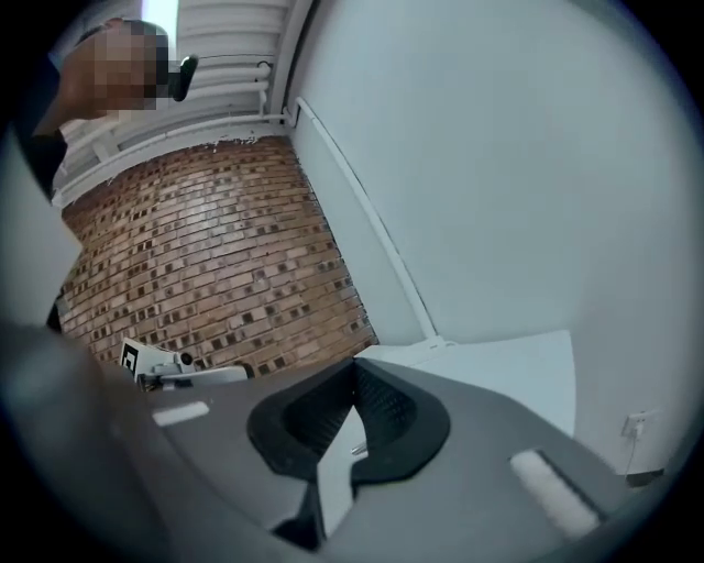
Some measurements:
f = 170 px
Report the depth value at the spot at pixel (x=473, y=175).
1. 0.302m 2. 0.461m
1.
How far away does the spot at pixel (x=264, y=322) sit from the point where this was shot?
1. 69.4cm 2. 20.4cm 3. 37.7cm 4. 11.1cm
1.
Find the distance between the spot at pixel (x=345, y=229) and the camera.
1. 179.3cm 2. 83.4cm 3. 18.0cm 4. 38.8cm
2.
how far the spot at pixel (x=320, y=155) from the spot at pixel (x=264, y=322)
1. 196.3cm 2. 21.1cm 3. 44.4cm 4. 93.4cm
4.
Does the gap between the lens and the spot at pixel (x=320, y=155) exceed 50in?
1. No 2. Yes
1.
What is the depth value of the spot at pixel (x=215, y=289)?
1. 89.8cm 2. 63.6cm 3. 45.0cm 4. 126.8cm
2.
